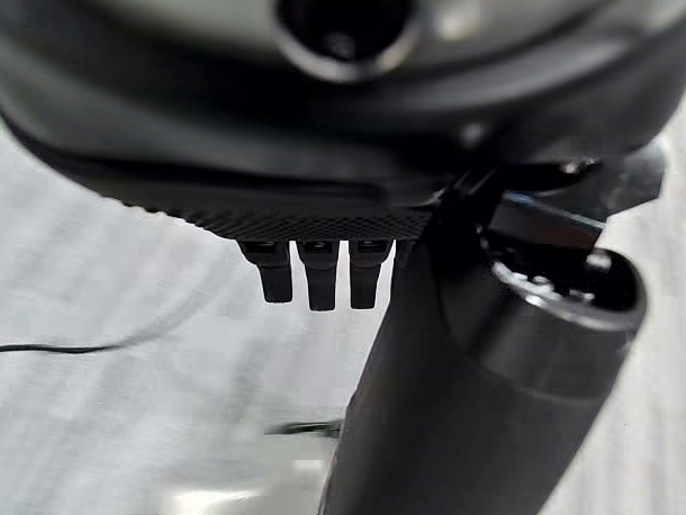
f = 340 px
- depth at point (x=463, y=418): 3 inches.
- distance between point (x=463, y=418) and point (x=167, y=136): 3 inches.
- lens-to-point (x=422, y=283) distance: 3 inches.
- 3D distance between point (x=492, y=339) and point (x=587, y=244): 1 inch.
